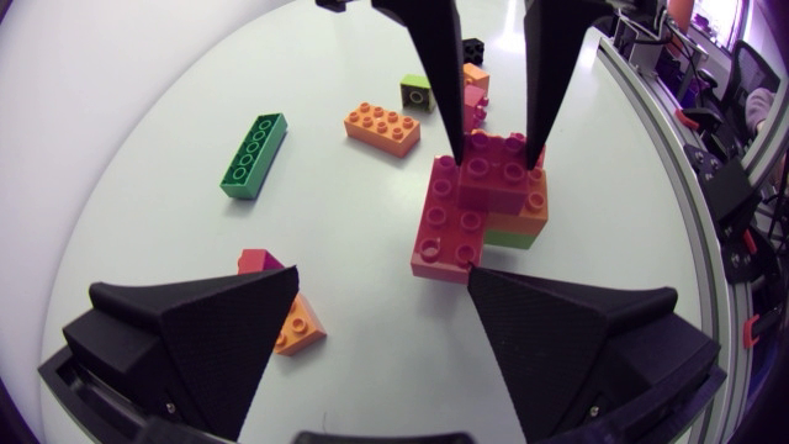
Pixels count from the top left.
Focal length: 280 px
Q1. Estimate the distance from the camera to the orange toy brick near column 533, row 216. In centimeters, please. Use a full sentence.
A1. The orange toy brick near column 533, row 216 has a depth from the camera of 11.9 cm.

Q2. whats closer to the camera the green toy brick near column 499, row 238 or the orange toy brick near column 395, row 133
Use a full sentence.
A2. Of the green toy brick near column 499, row 238 and the orange toy brick near column 395, row 133, nearest the camera position is the green toy brick.

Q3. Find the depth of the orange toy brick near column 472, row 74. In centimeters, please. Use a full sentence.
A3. The image puts the orange toy brick near column 472, row 74 at a depth of 25.0 cm.

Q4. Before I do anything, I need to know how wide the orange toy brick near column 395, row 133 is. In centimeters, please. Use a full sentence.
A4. To fit around the orange toy brick near column 395, row 133, the fingers should spread 3.3 cm.

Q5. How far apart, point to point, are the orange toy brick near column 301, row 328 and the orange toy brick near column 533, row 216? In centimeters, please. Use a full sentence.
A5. Measured point to point, the orange toy brick near column 301, row 328 and the orange toy brick near column 533, row 216 are 13.7 cm apart.

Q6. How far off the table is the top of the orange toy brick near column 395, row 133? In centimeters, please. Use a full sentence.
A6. The top of the orange toy brick near column 395, row 133 is 2.3 cm above the table.

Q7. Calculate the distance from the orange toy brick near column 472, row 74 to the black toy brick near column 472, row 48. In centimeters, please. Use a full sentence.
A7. The distance from the orange toy brick near column 472, row 74 to the black toy brick near column 472, row 48 is 7.5 cm.

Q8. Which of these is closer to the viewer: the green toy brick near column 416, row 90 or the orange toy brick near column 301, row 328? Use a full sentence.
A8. Weighing the green toy brick near column 416, row 90 against the orange toy brick near column 301, row 328 for camera distance, the nearer is the orange toy brick.

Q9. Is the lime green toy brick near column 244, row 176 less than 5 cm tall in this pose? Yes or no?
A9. Yes.

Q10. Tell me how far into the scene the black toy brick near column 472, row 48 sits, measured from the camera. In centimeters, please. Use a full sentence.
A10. In camera coordinates, the black toy brick near column 472, row 48 has a depth of 29.3 cm.

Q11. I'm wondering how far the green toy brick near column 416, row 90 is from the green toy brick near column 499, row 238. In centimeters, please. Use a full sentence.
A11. The real-world distance between the green toy brick near column 499, row 238 and the green toy brick near column 416, row 90 is approximately 17.3 cm.

